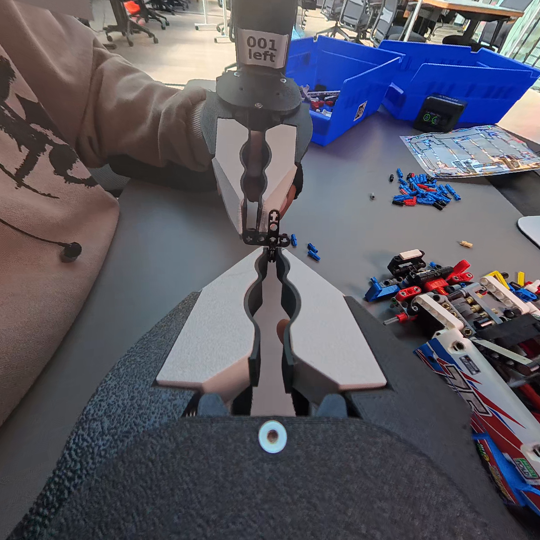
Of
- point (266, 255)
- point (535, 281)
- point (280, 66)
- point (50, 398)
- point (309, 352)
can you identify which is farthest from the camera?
point (535, 281)

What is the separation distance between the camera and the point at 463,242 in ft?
0.97

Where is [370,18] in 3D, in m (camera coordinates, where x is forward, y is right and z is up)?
(3.308, 1.413, 3.499)

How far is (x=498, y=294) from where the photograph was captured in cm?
20.2

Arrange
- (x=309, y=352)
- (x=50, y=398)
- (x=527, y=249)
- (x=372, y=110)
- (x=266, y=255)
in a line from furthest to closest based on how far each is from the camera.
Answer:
1. (x=372, y=110)
2. (x=527, y=249)
3. (x=50, y=398)
4. (x=266, y=255)
5. (x=309, y=352)

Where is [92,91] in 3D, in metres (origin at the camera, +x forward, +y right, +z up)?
(0.297, -0.216, 0.217)

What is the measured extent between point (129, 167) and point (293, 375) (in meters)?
0.38

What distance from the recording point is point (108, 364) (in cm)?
19.0

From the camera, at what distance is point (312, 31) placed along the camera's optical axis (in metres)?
3.90

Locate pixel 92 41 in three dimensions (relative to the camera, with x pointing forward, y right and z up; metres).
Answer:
(0.296, -0.215, 0.277)

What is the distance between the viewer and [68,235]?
0.738 ft

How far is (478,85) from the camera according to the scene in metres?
0.49

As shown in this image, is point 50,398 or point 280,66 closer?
point 50,398

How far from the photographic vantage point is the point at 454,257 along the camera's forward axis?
0.28 metres

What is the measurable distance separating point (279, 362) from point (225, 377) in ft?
0.47

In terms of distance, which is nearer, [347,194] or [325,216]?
[325,216]

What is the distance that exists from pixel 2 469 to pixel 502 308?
402 millimetres

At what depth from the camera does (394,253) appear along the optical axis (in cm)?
28.2

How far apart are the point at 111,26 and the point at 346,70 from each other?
15.907 ft

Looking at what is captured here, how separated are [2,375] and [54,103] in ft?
0.96

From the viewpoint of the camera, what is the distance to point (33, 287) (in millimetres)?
184

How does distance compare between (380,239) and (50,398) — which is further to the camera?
(380,239)

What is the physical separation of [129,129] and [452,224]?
45.3cm
